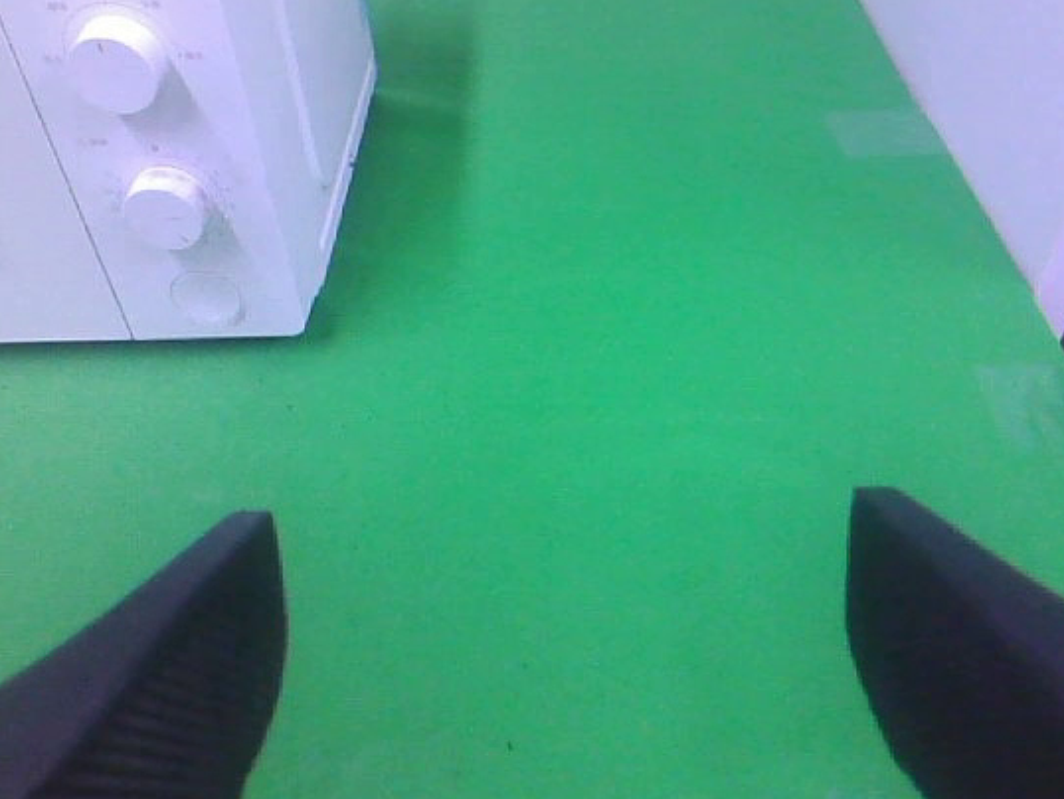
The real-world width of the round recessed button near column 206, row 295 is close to 34 mm.
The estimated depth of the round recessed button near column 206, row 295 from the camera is 510 mm.
